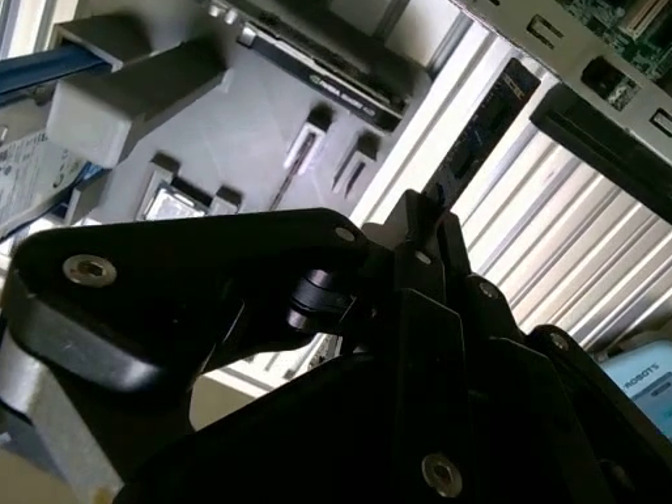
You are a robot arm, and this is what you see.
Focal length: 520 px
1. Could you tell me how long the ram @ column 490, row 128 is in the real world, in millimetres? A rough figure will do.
40
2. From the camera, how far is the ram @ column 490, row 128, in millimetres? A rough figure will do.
142
